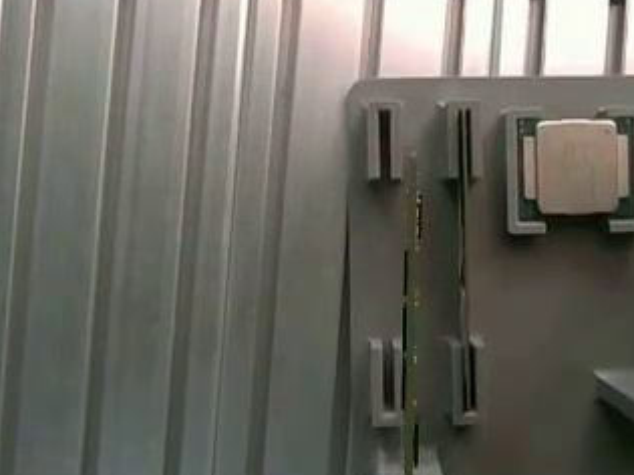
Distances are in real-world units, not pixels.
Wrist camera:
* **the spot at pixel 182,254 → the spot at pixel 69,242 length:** 5.5 cm
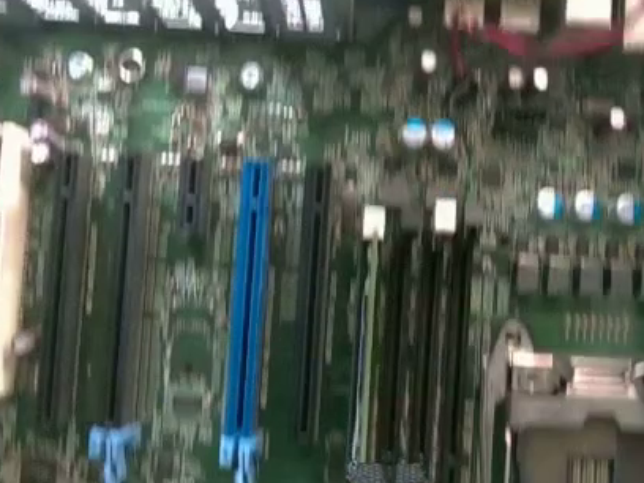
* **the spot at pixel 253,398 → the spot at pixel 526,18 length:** 15.0 cm
